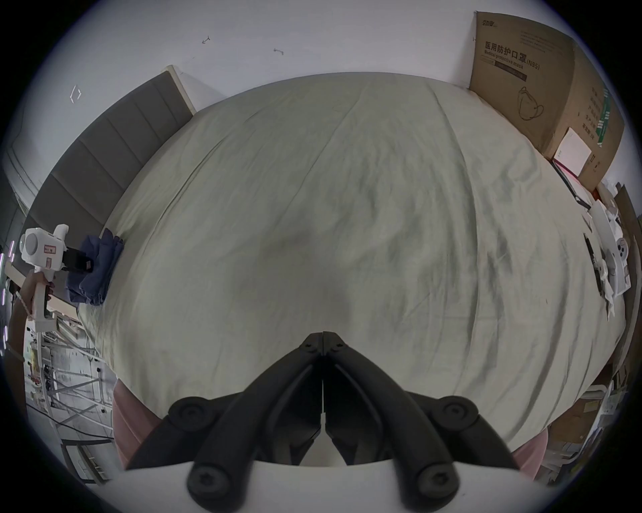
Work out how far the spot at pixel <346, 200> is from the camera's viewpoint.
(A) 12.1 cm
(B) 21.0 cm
B
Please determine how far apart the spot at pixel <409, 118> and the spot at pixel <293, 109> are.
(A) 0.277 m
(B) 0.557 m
A
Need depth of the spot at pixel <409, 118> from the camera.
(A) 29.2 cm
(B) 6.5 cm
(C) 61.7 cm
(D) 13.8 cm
A
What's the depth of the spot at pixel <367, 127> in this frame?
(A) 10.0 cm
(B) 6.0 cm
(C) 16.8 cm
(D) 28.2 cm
D
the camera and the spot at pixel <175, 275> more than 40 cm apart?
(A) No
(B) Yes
A
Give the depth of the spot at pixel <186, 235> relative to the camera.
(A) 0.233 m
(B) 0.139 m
A
